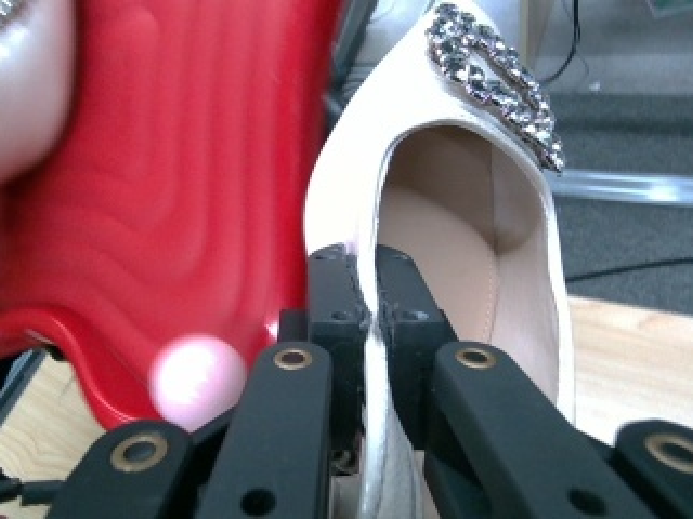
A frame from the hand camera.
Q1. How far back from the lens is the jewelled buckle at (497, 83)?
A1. approx. 0.128 m

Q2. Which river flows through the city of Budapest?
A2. The Danube

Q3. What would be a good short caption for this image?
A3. Gripper holding an embellished white shoe

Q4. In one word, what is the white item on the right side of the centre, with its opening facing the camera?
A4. Shoe

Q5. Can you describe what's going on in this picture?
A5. A black gripper is pinching the side of a white shoe with a sparkling ornament on its toe. Beside it is a glossy red surface with curved ridges, with a rounded pink shape near its lower edge. A pale wood-look surface and a grey floor area show in the background.

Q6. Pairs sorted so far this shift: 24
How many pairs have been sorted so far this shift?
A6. So far this shift, 24 pairs have been sorted.

